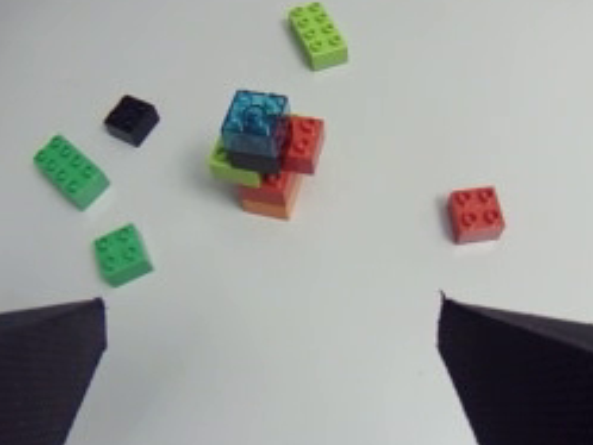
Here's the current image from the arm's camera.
Depth-wise, which is further back, the blue brick seen at [260, 108] or the green brick seen at [65, 165]?
Answer:
the green brick
Give the 3D distance separating the blue brick seen at [260, 108] and the green brick seen at [65, 165]. Round it.
Answer:
7 inches
Can the hand, opened 0.7 inches, get around the blue brick seen at [260, 108]?
Answer:
nope
